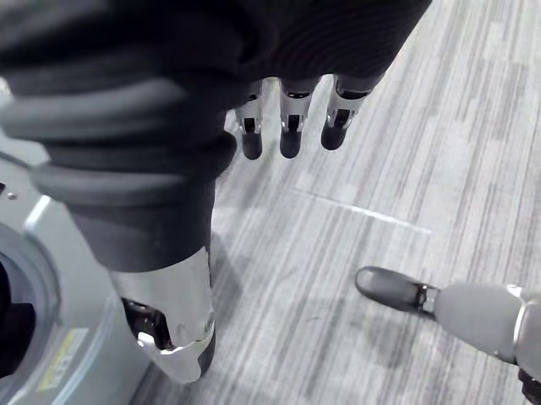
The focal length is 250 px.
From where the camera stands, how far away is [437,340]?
467 mm

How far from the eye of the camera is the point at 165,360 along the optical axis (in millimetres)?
75

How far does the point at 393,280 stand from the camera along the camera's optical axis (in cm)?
49.5

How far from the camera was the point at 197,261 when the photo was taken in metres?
0.06

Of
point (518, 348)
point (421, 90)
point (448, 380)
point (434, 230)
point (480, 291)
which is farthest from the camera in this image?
point (421, 90)

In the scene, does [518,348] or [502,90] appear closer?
[518,348]

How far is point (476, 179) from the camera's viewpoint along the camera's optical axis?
1.789 ft

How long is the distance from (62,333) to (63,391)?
4.09 inches

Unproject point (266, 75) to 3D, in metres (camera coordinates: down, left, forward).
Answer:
(-0.038, -0.001, 0.070)

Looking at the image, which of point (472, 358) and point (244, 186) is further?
point (244, 186)

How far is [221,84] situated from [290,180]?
603 millimetres

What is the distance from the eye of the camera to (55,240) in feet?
1.02

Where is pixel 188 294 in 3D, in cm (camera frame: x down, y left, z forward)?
(2.1, 1.9, 6.5)

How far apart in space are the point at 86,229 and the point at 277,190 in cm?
60.0

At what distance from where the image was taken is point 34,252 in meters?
0.29

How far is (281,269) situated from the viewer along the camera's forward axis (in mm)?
573

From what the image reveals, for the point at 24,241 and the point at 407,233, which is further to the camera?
the point at 407,233

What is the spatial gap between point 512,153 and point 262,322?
2.129 feet

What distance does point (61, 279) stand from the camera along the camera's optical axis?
0.33m

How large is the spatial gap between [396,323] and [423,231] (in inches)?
7.75

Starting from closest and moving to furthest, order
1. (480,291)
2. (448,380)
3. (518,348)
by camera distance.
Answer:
(518,348)
(480,291)
(448,380)

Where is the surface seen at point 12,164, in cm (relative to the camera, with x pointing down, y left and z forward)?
(-4.8, 25.1, 25.1)

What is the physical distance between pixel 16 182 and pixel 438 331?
664 mm
